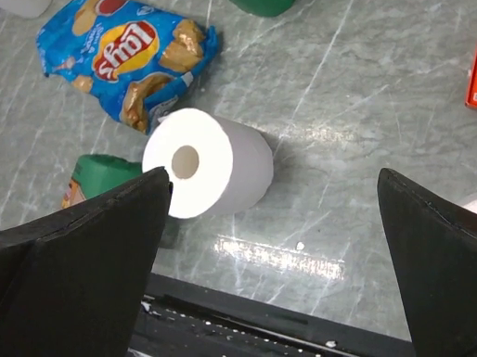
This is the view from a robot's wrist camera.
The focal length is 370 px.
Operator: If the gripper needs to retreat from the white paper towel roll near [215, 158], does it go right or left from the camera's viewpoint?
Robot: Right.
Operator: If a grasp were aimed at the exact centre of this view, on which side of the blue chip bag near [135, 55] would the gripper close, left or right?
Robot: Right.
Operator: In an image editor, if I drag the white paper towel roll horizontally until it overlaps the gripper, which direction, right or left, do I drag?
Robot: Right.
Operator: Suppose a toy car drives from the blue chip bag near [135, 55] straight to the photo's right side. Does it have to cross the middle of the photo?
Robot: Yes.
